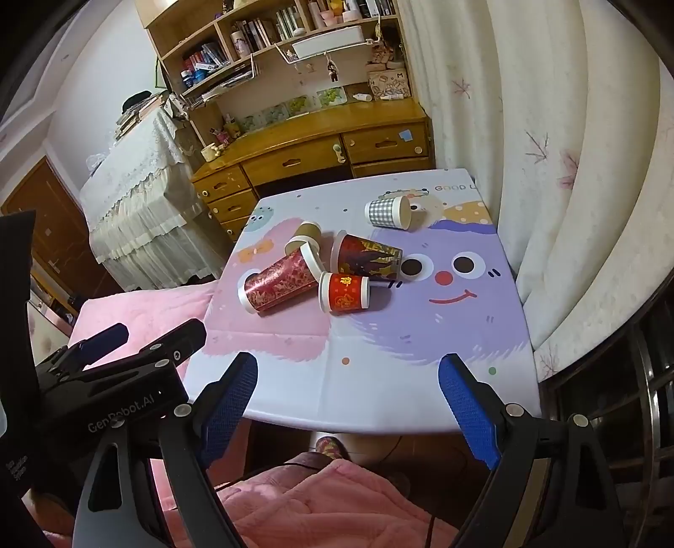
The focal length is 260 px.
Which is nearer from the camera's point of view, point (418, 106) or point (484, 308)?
point (484, 308)

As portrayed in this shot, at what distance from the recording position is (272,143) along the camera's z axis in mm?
1241

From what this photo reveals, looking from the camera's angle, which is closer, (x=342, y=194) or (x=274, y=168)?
(x=342, y=194)

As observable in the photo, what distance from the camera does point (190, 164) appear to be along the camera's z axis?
1.429m

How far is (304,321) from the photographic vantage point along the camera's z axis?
0.547 meters

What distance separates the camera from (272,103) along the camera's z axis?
1.534 metres

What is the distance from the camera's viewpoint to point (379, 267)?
1.677 feet

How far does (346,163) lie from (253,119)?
1.084m

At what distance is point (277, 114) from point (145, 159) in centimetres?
104.8

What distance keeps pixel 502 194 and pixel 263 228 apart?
2.335ft

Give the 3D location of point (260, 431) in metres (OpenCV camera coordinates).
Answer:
(-0.435, 0.734, 1.124)

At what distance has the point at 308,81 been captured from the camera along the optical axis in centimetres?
140.5

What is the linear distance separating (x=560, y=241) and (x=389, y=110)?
1245 mm

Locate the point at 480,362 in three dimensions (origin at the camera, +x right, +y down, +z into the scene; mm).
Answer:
(234, 131, 395)

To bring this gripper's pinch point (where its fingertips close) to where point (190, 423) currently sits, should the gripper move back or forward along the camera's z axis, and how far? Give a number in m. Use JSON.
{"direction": "back", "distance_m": 0.062}

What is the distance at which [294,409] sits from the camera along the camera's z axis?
43.2 centimetres

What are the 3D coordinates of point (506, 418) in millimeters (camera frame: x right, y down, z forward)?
(55, 45, 68)

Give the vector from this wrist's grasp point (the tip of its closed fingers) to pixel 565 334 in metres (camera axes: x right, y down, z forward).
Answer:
(0.306, 0.030, 0.130)

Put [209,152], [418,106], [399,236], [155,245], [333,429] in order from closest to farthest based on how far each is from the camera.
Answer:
[333,429] < [399,236] < [418,106] < [209,152] < [155,245]

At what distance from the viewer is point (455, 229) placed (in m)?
0.596

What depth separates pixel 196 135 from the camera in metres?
1.430

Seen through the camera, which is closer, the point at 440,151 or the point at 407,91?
the point at 440,151

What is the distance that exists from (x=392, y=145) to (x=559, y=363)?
116.4cm

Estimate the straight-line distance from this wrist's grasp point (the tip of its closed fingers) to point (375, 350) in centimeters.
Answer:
35.1

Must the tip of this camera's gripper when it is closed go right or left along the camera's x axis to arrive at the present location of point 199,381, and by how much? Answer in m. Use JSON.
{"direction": "left", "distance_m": 0.350}

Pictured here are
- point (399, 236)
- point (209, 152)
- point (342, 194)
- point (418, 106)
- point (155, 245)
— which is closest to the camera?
point (399, 236)

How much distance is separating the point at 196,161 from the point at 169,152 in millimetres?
231
